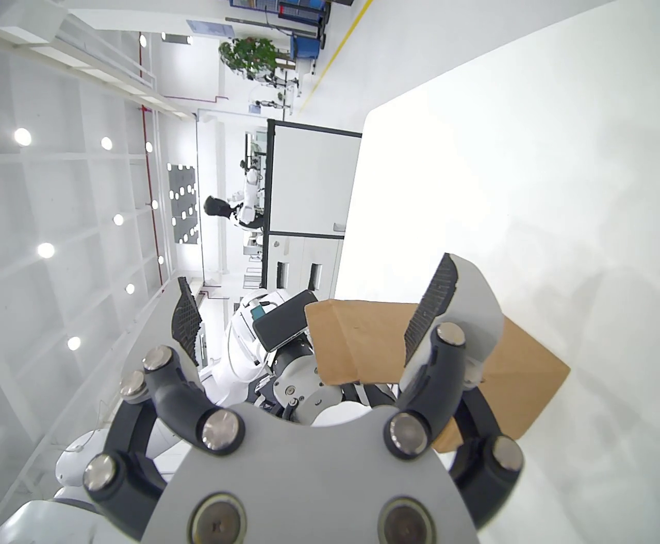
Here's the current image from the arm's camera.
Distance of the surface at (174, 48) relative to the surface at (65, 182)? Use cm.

349

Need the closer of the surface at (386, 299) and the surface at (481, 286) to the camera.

surface at (481, 286)

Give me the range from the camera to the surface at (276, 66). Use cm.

381

